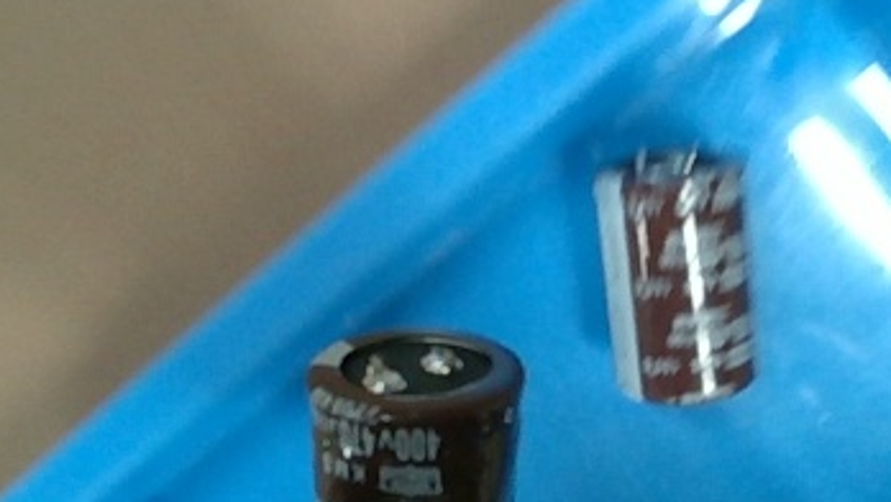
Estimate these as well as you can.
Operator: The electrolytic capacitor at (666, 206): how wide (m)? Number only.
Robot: 0.027
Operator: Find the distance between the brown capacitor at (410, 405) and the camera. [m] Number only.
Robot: 0.126
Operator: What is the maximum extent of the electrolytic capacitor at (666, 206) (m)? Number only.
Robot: 0.049
